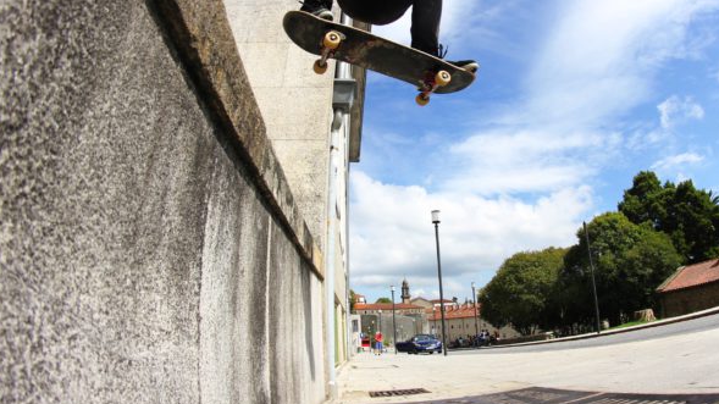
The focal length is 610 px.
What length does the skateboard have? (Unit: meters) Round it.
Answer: 0.8
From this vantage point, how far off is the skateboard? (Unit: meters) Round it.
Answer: 2.5
